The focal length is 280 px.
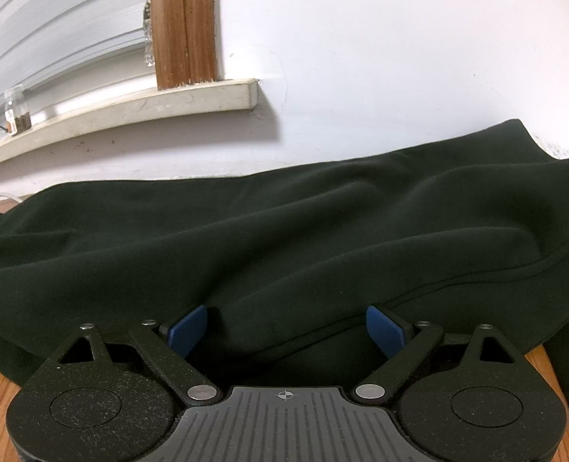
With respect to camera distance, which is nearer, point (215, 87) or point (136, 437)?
point (136, 437)

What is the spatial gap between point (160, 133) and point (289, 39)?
0.166 m

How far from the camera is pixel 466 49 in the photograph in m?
0.221

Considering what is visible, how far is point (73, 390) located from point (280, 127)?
278 mm

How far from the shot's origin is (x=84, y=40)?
0.255 m

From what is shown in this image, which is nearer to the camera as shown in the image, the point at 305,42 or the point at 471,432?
the point at 471,432

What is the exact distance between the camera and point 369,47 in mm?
234

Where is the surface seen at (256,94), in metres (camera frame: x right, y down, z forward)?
(-0.027, -0.134, 0.259)

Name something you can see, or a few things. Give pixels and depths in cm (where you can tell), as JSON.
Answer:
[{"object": "cream window sill", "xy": [128, 105]}, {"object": "white plastered wall", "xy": [395, 82], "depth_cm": 25.1}, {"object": "small clear glass jar", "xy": [15, 110]}, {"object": "dark green garment", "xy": [243, 234]}]

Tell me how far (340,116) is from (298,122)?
43mm

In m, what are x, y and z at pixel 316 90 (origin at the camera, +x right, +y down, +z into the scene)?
(0.031, -0.140, 0.260)

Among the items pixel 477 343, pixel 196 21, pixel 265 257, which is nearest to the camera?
pixel 477 343

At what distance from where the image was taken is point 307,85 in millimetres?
257

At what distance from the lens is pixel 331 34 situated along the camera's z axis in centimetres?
23.0

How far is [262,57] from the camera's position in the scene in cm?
24.3

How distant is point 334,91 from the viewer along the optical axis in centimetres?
26.0

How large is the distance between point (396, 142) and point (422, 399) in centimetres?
28.5

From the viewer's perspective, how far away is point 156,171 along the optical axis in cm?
30.8
